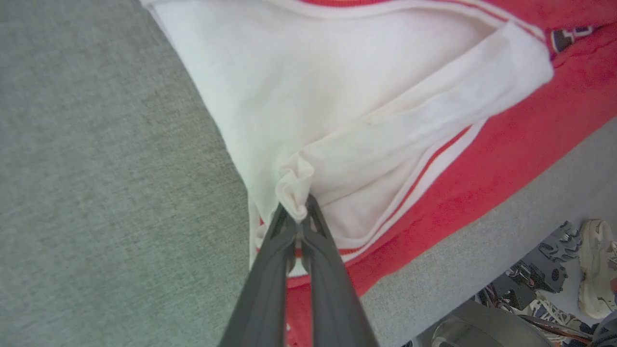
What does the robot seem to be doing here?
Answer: Gripping or handling a piece of clothing
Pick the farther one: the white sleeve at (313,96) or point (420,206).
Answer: point (420,206)
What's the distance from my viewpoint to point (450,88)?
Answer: 12 cm
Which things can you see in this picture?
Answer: I can see white and red fabric, a zipper, a dark gripper, a grey surface, and some cables and clutter in the corner.
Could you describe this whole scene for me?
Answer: A dark two-fingered gripper reaches down to a white and red piece of fabric lying on a grey surface. The white cloth is bunched up near the gripper's tips, and part of a zipper shows along the red fabric. In the lower right corner, beyond the edge of the surface, there is a jumble of other items, including some cables.
